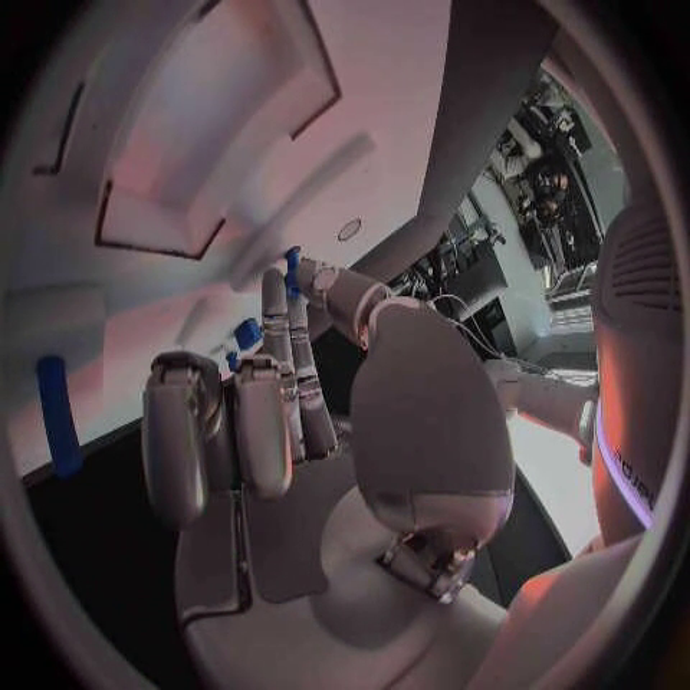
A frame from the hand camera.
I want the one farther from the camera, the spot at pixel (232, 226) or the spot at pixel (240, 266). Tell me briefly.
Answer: Looks like the spot at pixel (240, 266).
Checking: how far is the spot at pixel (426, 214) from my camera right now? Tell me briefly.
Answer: Depth: 240 millimetres.
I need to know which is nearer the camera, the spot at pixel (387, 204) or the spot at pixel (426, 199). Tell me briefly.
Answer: The spot at pixel (387, 204).
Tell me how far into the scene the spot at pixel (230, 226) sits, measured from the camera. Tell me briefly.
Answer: Estimated at 75 millimetres.
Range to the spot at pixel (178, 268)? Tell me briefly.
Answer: It's about 70 millimetres away.
